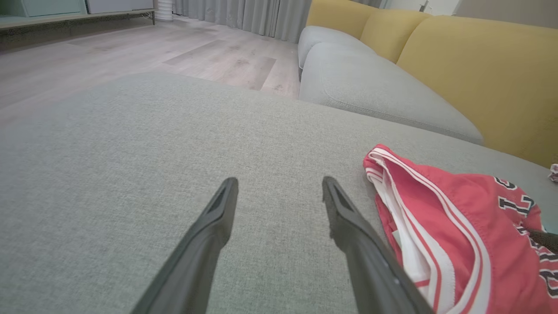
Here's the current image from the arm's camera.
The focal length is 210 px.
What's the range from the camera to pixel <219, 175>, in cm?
21
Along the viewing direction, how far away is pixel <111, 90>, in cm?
32
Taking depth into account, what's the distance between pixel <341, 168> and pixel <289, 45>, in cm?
323
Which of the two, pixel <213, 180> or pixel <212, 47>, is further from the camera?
pixel <212, 47>
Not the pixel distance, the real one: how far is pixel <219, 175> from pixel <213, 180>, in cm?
1
